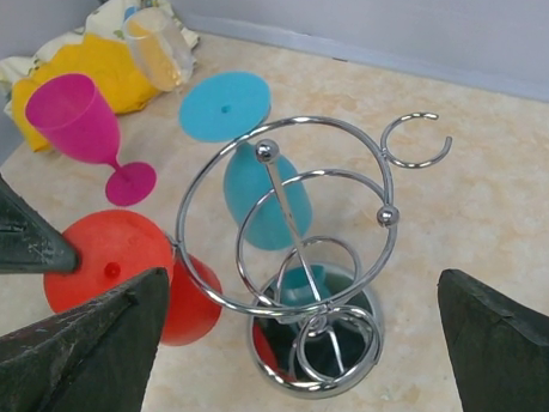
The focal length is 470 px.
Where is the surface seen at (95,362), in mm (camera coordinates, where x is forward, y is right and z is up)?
(102, -38, -33)

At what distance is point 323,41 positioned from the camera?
2.443ft

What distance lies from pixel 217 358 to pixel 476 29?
52.2cm

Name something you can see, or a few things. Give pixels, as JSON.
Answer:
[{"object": "clear cup", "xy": [162, 50]}, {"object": "pink wine glass", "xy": [84, 123]}]

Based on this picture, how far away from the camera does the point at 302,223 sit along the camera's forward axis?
47.2 cm

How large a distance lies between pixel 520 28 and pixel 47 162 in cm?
68.7

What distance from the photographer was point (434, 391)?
443mm

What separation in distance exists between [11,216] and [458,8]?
0.559m

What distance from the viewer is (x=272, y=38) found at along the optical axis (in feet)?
2.560

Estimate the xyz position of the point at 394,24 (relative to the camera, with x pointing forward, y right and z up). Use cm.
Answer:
(65.9, 17.1, 25.8)

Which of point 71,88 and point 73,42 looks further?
point 73,42

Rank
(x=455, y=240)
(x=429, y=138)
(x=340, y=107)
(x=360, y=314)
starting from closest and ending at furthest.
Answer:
(x=360, y=314) < (x=455, y=240) < (x=429, y=138) < (x=340, y=107)

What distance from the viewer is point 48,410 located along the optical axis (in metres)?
0.084

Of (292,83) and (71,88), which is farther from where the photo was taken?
(292,83)

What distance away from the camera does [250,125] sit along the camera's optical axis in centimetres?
35.8

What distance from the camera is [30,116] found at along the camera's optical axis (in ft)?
1.747

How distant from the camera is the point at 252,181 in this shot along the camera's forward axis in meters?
0.419

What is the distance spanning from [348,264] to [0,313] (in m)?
0.433
